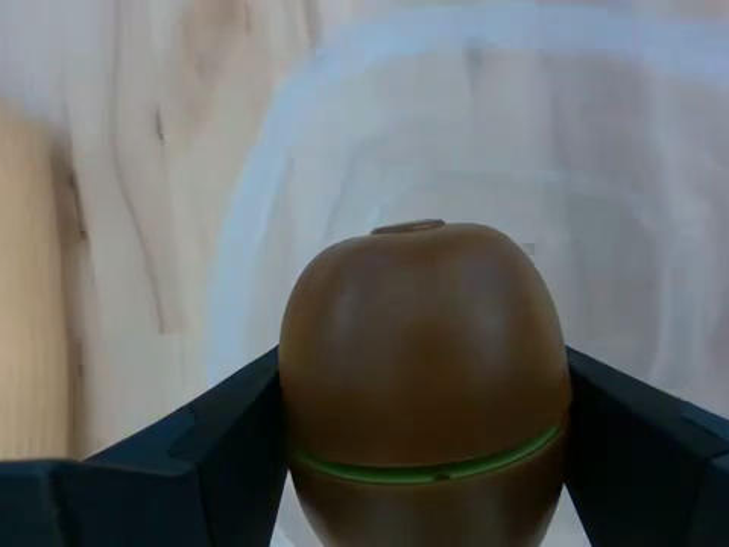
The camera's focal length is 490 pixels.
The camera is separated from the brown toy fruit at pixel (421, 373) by 7cm.
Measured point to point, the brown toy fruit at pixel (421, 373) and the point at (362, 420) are 1cm apart.
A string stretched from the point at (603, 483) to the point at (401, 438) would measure 4cm.
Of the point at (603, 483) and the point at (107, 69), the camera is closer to the point at (603, 483).
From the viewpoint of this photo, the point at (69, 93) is 18cm away.
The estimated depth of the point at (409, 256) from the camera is 8cm.
